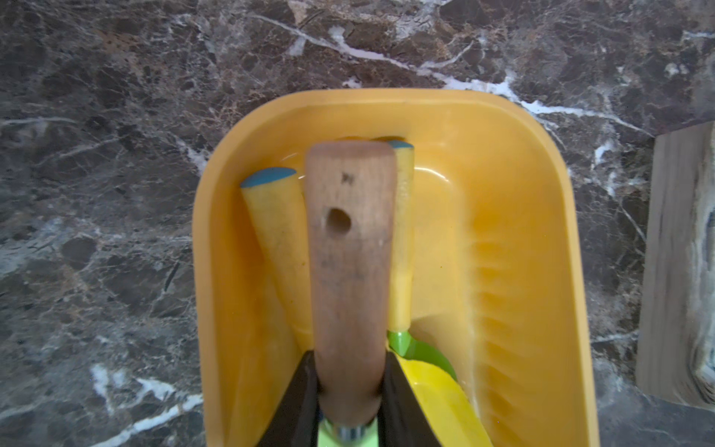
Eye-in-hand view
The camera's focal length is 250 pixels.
greater camera distance (point [460, 429], point [590, 401])	Point [460, 429]
greater camera distance (point [421, 382], point [483, 328])	Point [483, 328]
greater camera distance (point [403, 278], point [376, 336])	Point [403, 278]
measured depth of point [229, 354]	9.7 cm
distance between point [229, 354] and point [421, 382]	10.9 cm
true distance point [483, 328] to point [403, 278]	7.5 cm
d(point [590, 401], point [460, 429])	6.1 cm
